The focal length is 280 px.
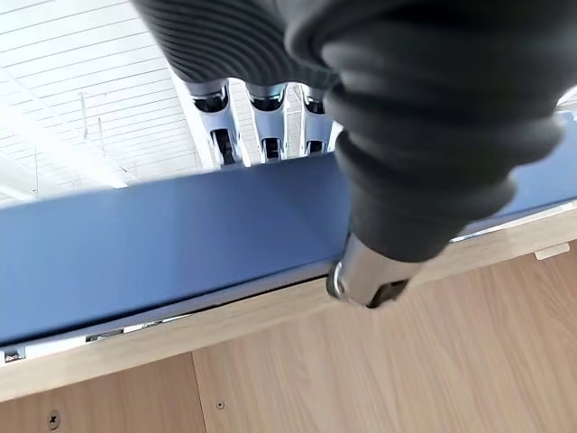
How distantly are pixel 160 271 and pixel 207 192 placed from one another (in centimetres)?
3.3

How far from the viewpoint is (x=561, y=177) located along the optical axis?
13.3cm

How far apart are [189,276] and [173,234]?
0.054ft

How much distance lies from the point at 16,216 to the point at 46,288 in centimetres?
2.4

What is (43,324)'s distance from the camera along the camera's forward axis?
0.091m

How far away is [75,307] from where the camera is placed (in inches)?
3.67

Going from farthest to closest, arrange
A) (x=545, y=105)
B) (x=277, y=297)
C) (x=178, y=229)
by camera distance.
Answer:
(x=277, y=297) > (x=178, y=229) > (x=545, y=105)

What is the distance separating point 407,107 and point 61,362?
216 millimetres

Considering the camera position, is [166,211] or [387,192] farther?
[166,211]

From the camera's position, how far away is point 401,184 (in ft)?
0.219

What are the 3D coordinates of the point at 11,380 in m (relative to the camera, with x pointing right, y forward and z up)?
(-0.164, 0.161, -0.086)

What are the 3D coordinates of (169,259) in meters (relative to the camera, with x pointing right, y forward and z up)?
(-0.044, 0.099, -0.010)

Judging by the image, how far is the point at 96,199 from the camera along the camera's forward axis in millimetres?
103

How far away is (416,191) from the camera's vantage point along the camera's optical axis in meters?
0.066

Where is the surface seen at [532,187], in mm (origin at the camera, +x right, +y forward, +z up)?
(110, 131, 21)

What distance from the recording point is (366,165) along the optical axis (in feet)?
0.223

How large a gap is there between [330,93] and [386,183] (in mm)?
24

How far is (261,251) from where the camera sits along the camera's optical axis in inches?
4.07

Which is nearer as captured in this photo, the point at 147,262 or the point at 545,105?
the point at 545,105

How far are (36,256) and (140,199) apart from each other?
35mm

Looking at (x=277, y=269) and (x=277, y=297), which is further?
(x=277, y=297)

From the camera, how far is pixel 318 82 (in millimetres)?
96

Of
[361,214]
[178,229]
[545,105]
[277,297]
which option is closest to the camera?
[545,105]
